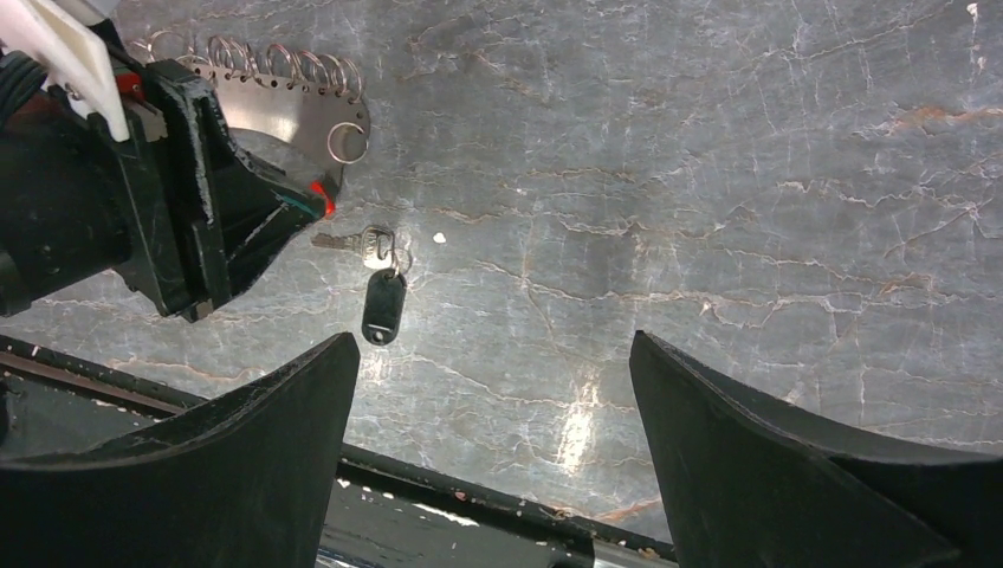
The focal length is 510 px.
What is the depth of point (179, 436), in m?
0.078
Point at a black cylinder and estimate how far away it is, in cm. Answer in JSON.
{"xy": [64, 233], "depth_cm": 16.3}
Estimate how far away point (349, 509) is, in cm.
34.9
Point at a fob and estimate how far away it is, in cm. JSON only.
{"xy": [388, 286], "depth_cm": 31.1}
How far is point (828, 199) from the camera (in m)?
0.268
